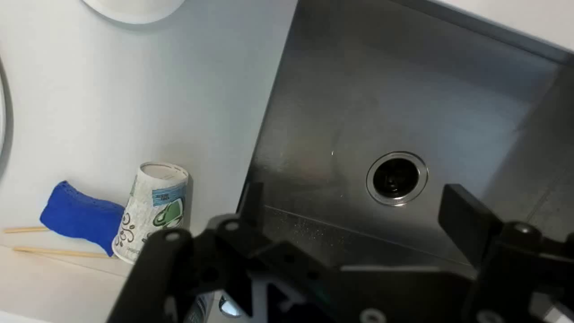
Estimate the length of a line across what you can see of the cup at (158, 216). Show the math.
Physical size: about 7.3 cm
Edge pixels: (126, 205), (183, 225)
Size in pixels = sqrt((183 - 126)^2 + (225 - 205)^2) = 60 px
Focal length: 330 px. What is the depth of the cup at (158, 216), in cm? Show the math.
Depth = focal length * physical size / size in pixels = 330 * 7.3 / 60 = 40.1 cm
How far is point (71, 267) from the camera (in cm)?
51.9
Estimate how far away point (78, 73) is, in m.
0.41
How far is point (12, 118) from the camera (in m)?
0.43
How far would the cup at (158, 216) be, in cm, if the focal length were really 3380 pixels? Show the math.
Depth = focal length * physical size / size in pixels = 3380 * 7.3 / 60 = 411.2 cm
